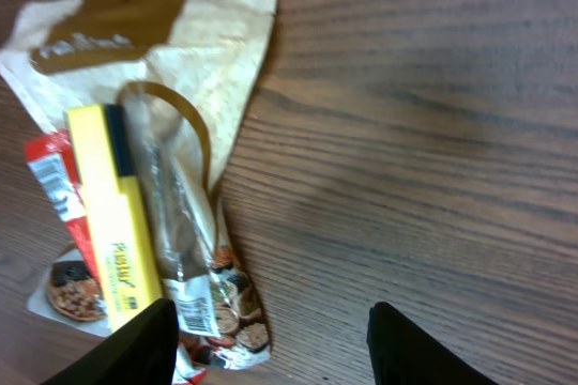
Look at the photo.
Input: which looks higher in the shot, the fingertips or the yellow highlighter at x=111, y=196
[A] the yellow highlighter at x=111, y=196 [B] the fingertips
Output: A
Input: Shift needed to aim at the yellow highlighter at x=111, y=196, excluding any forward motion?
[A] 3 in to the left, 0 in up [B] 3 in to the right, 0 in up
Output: A
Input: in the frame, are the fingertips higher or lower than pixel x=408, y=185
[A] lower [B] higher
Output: A
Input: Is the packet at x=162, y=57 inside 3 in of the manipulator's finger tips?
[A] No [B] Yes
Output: A
